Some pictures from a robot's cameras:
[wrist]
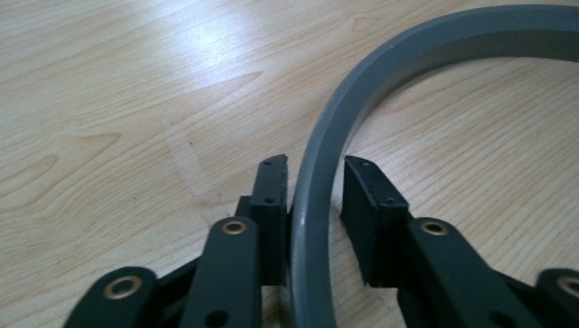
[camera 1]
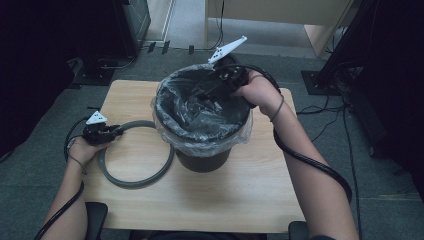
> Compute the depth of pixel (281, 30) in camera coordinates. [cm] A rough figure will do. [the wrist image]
17
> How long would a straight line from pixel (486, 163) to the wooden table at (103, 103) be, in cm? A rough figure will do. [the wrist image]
17
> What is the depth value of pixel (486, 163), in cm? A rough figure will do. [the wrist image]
12
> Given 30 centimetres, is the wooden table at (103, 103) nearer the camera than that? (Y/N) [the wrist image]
Y.
